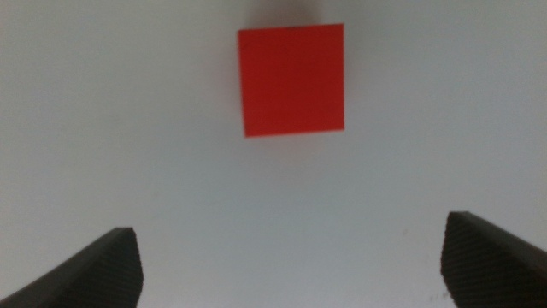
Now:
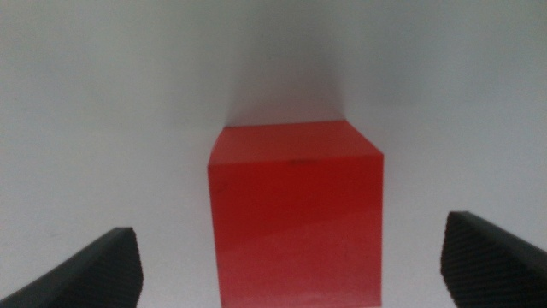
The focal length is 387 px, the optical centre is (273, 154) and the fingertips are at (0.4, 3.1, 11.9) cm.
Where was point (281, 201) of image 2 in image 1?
[282, 54]
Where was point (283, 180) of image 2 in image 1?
[283, 40]
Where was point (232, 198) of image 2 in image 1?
[252, 52]
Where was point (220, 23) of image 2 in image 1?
out of view
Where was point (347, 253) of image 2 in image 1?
[322, 95]
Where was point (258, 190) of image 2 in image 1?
[268, 47]
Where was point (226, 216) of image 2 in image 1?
[249, 64]
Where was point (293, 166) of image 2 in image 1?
[289, 30]
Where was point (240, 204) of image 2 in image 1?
[257, 56]
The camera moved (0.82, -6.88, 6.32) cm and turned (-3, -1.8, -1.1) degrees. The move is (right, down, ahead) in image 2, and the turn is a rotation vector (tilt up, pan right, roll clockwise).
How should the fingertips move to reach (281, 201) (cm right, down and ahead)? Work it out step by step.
Same point in image 1: (282, 54)
Lens distortion: small
Without the rotation = (282, 54) rotated by (3, 1.8, 1.1) degrees = (297, 32)
Shift in y = 32 - 201 = -169 px
Pixels from centre = 32 - 154 = -122 px
Depth = (focal length · move down - pixels from centre · move ahead) / shift = (387 · (-6.88) - (-122) · 6.32) / (-169) = (-2662.56 - (-771.04)) / (-169) = -1891.52 / (-169) = 11.2 cm
Right of the camera = (x - centre x) · depth / focal length = (281 - 273) · 11.2 / 387 = 0.2 cm
Down from the camera = (y - centre y) · depth / focal length = (201 - 154) · 11.2 / 387 = 1.4 cm
From the fingertips = (right, down, depth) - fingertips = (0.2, 1.4, 11.2) - (0.4, 3.1, 11.9) = (-0.2, -1.7, -0.7) cm
Between the fingers? no
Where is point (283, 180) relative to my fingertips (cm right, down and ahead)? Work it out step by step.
Same point in image 1: (283, 40)
Lens distortion: small
Without the rotation = (283, 40) rotated by (3, 1.8, 1.1) degrees = (298, 18)
Shift in y = 18 - 180 = -162 px
Pixels from centre = 18 - 154 = -136 px
Depth = (focal length · move down - pixels from centre · move ahead) / shift = (387 · (-6.88) - (-136) · 6.32) / (-162) = (-2662.56 - (-859.52)) / (-162) = -1803.04 / (-162) = 11.1 cm
Right of the camera = (x - centre x) · depth / focal length = (283 - 273) · 11.1 / 387 = 0.3 cm
Down from the camera = (y - centre y) · depth / focal length = (180 - 154) · 11.1 / 387 = 0.7 cm
From the fingertips = (right, down, depth) - fingertips = (0.3, 0.7, 11.1) - (0.4, 3.1, 11.9) = (-0.1, -2.4, -0.8) cm
Between the fingers? no
